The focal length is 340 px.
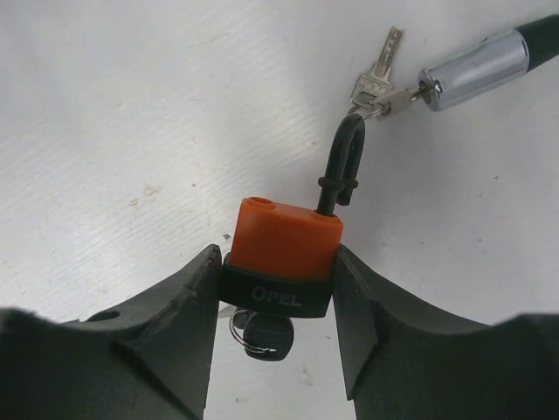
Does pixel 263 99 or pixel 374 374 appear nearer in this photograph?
pixel 374 374

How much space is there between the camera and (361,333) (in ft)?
0.296

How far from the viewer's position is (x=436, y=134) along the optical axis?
17.2cm

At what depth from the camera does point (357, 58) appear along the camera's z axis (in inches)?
6.69

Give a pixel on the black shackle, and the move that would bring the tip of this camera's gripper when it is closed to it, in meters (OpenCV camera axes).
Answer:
(343, 162), offset (0.026, -0.037, -0.017)

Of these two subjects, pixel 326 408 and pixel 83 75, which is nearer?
pixel 83 75

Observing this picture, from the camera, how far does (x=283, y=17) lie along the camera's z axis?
17.1 centimetres

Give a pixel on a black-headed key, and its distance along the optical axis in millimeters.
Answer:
(265,333), 145 millimeters

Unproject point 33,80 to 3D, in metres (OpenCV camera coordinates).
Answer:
(-0.145, -0.077, 0.198)

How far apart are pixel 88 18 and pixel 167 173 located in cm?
9.4

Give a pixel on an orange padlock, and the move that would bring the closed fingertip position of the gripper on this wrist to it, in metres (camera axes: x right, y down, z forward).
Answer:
(281, 234), offset (0.002, -0.009, -0.020)

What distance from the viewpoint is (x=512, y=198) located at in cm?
17.3

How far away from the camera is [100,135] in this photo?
0.199 meters

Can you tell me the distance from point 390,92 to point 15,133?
0.724 feet

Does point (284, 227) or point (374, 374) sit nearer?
point (374, 374)

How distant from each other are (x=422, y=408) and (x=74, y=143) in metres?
0.220

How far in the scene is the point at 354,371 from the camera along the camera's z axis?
0.326 feet

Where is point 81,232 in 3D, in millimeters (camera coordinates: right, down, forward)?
(-127, 13, 215)

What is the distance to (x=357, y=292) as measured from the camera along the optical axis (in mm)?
96

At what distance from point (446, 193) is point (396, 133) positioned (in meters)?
0.042
